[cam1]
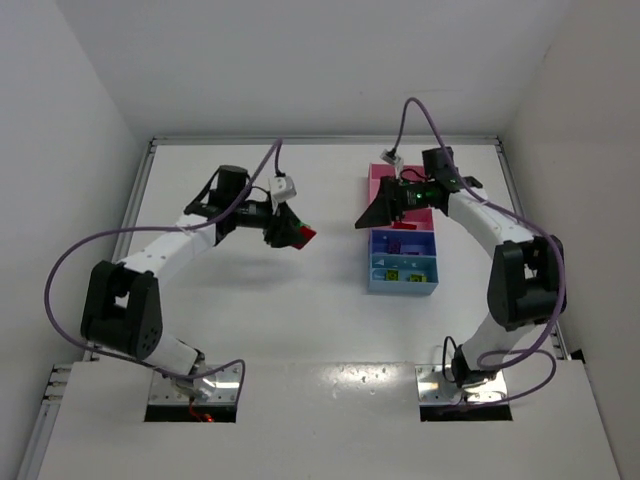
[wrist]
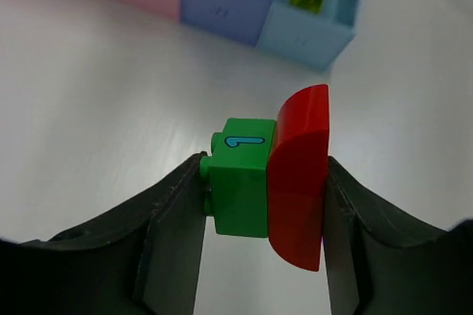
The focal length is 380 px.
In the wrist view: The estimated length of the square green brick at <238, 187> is 4 cm.
